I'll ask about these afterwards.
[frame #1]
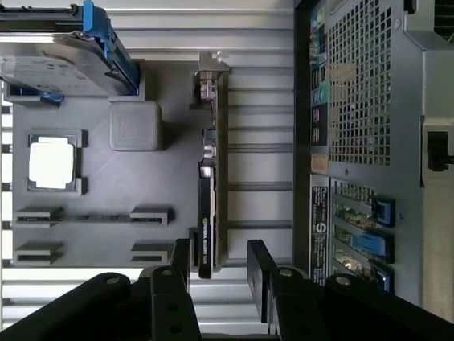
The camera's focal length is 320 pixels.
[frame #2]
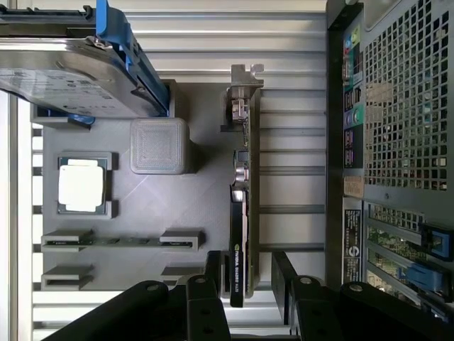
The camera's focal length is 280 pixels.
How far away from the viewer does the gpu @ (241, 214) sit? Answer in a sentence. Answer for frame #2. The photo places the gpu @ (241, 214) at a depth of 20.6 centimetres.
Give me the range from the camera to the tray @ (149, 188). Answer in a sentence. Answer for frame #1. In camera coordinates, the tray @ (149, 188) has a depth of 31.9 centimetres.
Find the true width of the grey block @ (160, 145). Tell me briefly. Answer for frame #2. The grey block @ (160, 145) is approximately 3.0 centimetres in width.
